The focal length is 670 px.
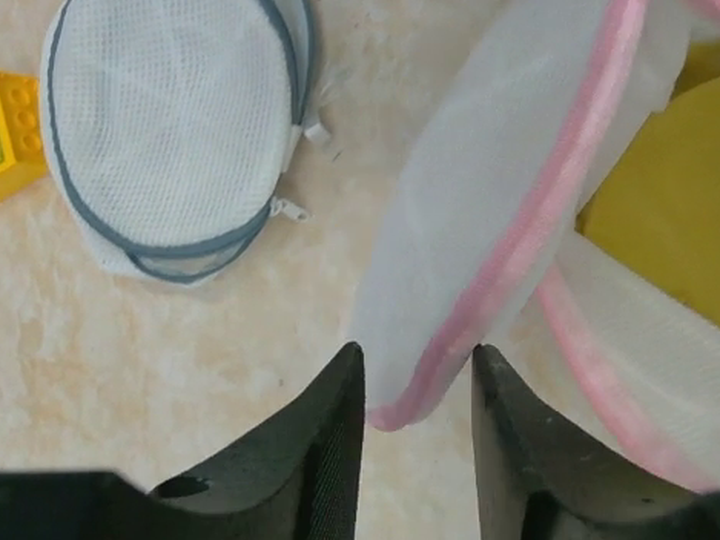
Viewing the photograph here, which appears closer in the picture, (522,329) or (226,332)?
(522,329)

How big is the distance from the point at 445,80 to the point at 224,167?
0.120 m

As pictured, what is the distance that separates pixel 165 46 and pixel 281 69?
3.19 inches

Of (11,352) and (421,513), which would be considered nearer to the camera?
(421,513)

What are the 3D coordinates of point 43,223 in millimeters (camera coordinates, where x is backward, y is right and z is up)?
(-480, -218, 32)

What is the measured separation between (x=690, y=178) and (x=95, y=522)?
0.269 m

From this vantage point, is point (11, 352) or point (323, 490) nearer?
point (323, 490)

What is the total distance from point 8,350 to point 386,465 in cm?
50.3

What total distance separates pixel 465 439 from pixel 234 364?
318 mm

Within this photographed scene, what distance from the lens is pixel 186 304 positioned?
1.353 ft

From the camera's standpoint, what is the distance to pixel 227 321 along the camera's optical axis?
0.396 metres

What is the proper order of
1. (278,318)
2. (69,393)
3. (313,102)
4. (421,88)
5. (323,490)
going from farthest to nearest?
(69,393) → (278,318) → (313,102) → (421,88) → (323,490)

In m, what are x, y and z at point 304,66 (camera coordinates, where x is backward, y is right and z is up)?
(-0.342, -0.027, 0.103)

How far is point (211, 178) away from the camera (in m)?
0.352

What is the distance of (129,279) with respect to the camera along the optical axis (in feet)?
1.435

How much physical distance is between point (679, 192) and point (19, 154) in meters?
0.398

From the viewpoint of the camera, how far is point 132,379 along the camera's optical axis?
1.448 ft

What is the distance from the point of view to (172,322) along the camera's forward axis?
42.0 cm

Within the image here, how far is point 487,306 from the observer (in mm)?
136

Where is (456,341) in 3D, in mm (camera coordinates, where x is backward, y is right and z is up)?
(-137, 20, -15)

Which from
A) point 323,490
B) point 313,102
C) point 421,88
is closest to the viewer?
point 323,490

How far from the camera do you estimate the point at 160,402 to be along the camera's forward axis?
1.408 ft

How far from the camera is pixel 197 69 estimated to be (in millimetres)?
364
